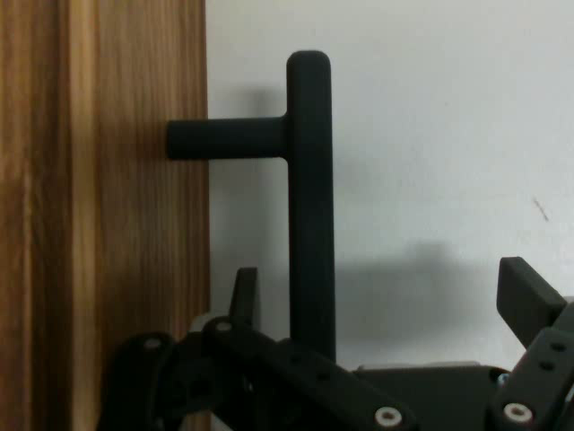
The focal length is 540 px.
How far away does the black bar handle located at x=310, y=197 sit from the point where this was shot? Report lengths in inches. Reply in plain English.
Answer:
The black bar handle located at x=310, y=197 appears at a camera distance of 7.0 in.
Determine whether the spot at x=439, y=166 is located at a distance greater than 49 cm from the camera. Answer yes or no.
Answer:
no
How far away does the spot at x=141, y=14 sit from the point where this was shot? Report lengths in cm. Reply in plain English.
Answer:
From where the picture was taken, the spot at x=141, y=14 is about 16.9 cm away.
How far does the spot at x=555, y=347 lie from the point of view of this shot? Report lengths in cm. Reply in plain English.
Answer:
The spot at x=555, y=347 is at a depth of 11.6 cm.
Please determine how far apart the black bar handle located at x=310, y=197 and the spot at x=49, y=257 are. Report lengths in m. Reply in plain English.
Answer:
The straight-line distance between the black bar handle located at x=310, y=197 and the spot at x=49, y=257 is 0.084 m.
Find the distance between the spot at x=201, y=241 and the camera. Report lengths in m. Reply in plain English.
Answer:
The spot at x=201, y=241 lies at roughly 0.230 m from the camera.
